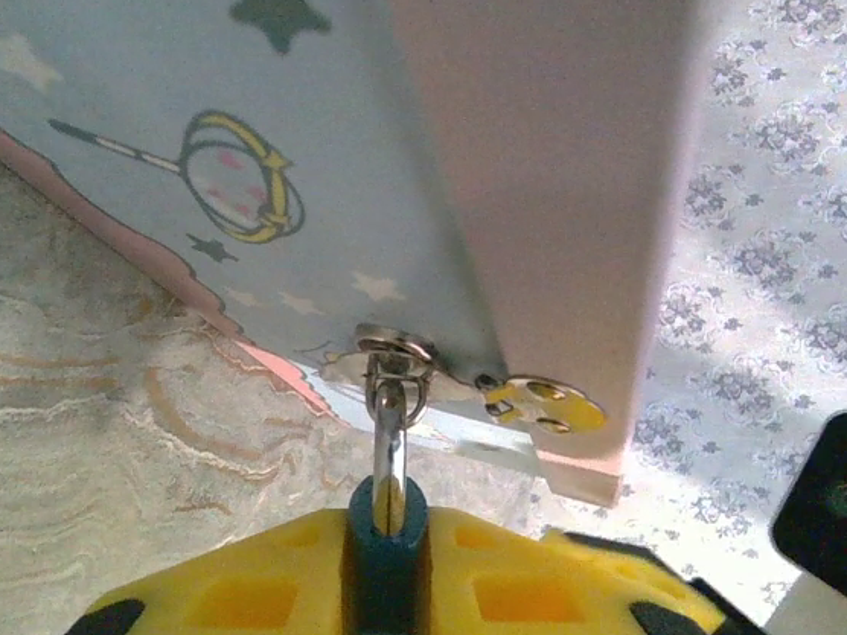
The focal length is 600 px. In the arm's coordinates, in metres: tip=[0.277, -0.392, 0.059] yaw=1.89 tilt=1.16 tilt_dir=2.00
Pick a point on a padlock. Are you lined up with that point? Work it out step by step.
Padlock: pixel (386, 548)
Spot straight below the gripper: (172, 478)
Gap right in the image ≈ -0.014 m (as if seen from straight overhead; perspective puts the point's pixel right of the landing spot)
Gap up in the image ≈ 0.012 m (as if seen from straight overhead; perspective puts the point's pixel below the landing spot)
Image right, in the arm's axes = (cos(yaw), sin(yaw)) = (cos(1.89), sin(1.89)) = (-0.314, 0.949)
Image up, in the arm's axes = (-sin(yaw), cos(yaw)) = (-0.949, -0.314)
Move = gap right × image right + gap up × image up = -0.014 × (-0.314, 0.949) + 0.012 × (-0.949, -0.314) = (-0.007, -0.017) m
Target = tip + move = (0.277, -0.392) + (-0.007, -0.017) = (0.270, -0.409) m
Length of the move = √((-0.007)² + (-0.017)²) = 0.018 m
Lined up (within 0.02 m)? 0.018 < 0.02, so yes
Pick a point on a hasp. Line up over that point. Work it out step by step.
Hasp: pixel (401, 354)
Spot straight below the gripper: (172, 478)
Gap right in the image ≈ -0.003 m
Gap up in the image ≈ 0.035 m
Image right, in the arm's axes = (cos(yaw), sin(yaw)) = (cos(1.89), sin(1.89)) = (-0.314, 0.949)
Image up, in the arm's axes = (-sin(yaw), cos(yaw)) = (-0.949, -0.314)
Move = gap right × image right + gap up × image up = -0.003 × (-0.314, 0.949) + 0.035 × (-0.949, -0.314) = (-0.032, -0.014) m
Target = tip + move = (0.277, -0.392) + (-0.032, -0.014) = (0.245, -0.406) m
Length of the move = √((-0.032)² + (-0.014)²) = 0.035 m
Already lined up (within 0.02 m)? 0.035 ≥ 0.02, so no
